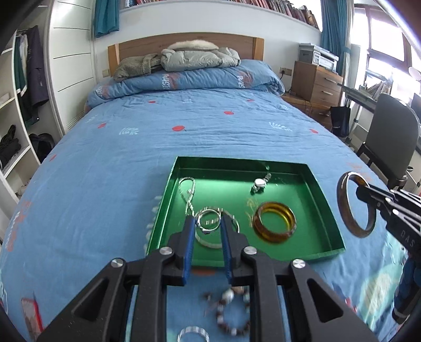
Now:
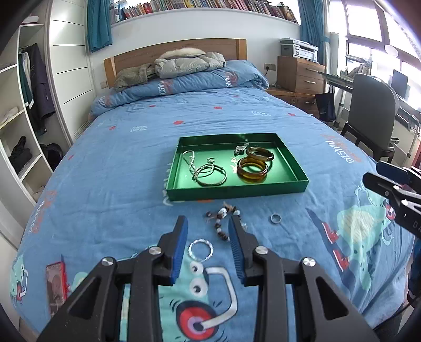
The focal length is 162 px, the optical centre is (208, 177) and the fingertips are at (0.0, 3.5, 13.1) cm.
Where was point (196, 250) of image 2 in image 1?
[187, 340]
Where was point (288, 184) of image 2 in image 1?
[320, 254]
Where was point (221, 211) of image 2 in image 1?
[226, 294]
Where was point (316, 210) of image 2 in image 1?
[343, 284]
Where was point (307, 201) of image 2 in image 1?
[336, 272]
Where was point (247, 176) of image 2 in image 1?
[267, 237]
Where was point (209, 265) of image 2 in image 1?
out of view
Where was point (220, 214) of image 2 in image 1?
[224, 299]
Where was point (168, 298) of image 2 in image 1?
out of view
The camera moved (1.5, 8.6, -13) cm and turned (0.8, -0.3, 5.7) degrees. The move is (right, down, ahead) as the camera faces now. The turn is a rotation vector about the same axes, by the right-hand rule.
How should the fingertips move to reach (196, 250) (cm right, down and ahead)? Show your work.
In image 1: (187, 340)
Lens distortion: too large to triangulate
Depth by eye ≈ 24.7 cm
Right of the camera ≈ -2.0 cm
Down from the camera ≈ 12.1 cm
From the fingertips = (right, down, depth) - fingertips = (-2.0, 12.1, 24.7) - (0.0, 3.5, 13.1) = (-2.0, 8.6, 11.6) cm
Between the fingers? no
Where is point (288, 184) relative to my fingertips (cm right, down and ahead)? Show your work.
In image 1: (320, 254)
Lens distortion: too large to triangulate
Depth by eye ≈ 30.0 cm
Right of the camera ≈ 16.3 cm
Down from the camera ≈ 1.5 cm
From the fingertips = (right, down, depth) - fingertips = (16.3, 1.5, 30.0) - (0.0, 3.5, 13.1) = (16.3, -2.0, 16.9) cm
Between the fingers? no
